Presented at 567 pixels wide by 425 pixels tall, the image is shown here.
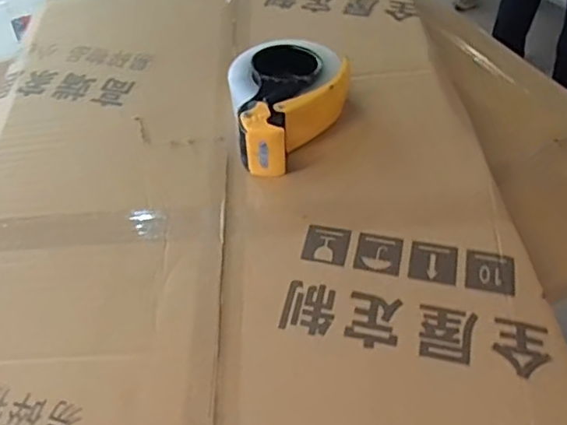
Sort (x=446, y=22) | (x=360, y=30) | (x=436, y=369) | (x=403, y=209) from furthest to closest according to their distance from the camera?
(x=446, y=22) > (x=360, y=30) > (x=403, y=209) > (x=436, y=369)

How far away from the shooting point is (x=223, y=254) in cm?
53.7

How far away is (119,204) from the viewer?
0.59 m

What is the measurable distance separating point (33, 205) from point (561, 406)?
0.52 metres

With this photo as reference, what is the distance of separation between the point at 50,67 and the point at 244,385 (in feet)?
1.77

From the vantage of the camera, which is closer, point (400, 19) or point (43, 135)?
point (43, 135)

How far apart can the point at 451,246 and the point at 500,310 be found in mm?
73

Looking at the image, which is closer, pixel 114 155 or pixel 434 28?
pixel 114 155

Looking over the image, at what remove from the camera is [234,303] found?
50.0cm

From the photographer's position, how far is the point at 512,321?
476 millimetres

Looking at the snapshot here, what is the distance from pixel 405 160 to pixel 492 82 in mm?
263

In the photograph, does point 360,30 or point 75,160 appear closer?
point 75,160

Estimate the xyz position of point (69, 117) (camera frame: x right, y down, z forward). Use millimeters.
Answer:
(-262, -117, 690)

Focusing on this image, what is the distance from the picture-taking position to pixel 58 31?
83.5cm

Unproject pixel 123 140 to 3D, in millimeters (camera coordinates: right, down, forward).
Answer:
(-185, -83, 652)

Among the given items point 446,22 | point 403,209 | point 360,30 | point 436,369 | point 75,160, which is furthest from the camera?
point 446,22

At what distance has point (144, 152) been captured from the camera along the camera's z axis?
636 millimetres

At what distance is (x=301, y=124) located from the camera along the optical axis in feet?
1.95

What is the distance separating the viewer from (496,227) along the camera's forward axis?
1.778 ft

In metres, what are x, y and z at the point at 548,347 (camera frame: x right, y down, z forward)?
(0.210, 0.107, 0.460)

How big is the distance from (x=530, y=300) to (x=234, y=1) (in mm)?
594

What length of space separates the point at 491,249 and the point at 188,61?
44.0cm

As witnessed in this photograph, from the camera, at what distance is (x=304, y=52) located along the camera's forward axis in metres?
0.65
